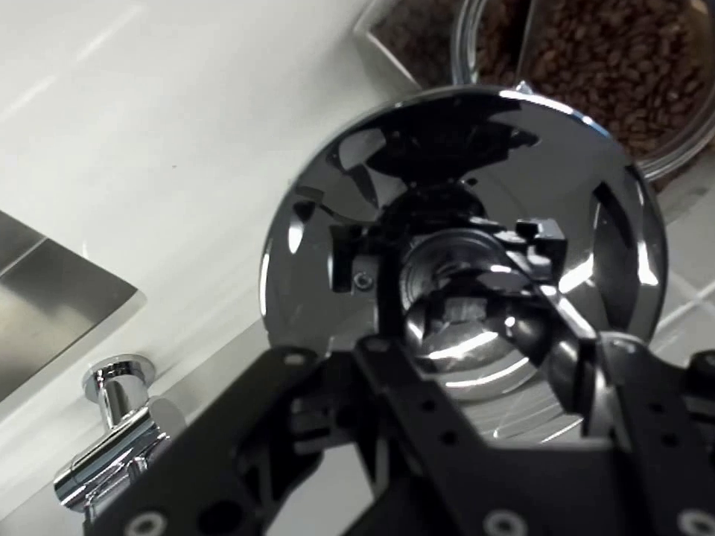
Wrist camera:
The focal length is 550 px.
Estimate how far from the lens point (525, 179) is.
Along the camera's viewing axis, point (525, 179) is 184 millimeters out.
How far off is point (528, 202) from whoever took this picture?
In camera coordinates, point (528, 202) has a depth of 186 millimeters.
Give me the range from the camera to point (226, 126).
Point (226, 126) is at a depth of 348 millimeters.
